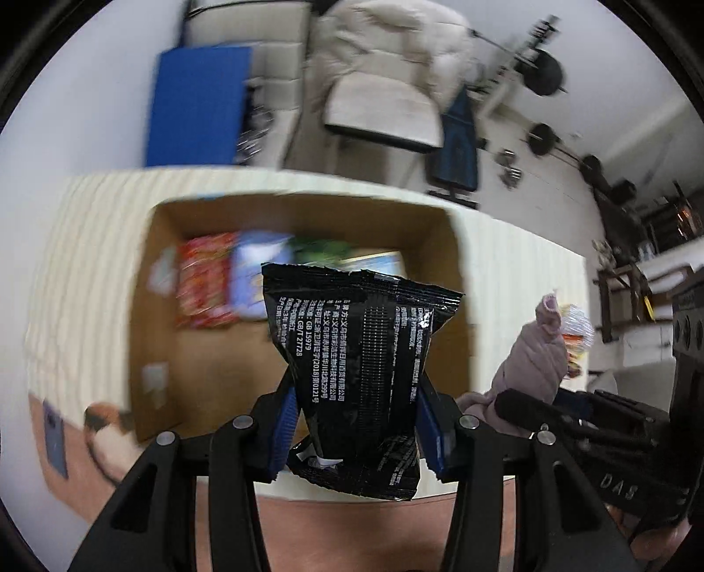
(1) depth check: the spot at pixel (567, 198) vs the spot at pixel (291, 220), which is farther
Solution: the spot at pixel (567, 198)
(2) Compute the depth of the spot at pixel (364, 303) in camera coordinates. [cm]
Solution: 9.3 centimeters
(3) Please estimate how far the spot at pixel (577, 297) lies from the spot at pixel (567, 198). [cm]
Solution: 182.8 centimeters
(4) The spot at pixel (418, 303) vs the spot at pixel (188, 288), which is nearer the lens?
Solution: the spot at pixel (418, 303)
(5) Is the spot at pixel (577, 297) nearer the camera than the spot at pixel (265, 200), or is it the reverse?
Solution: the spot at pixel (265, 200)
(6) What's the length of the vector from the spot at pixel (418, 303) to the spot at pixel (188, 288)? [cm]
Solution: 28.1 centimeters
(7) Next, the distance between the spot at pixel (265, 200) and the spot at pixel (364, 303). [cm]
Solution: 20.2 centimeters
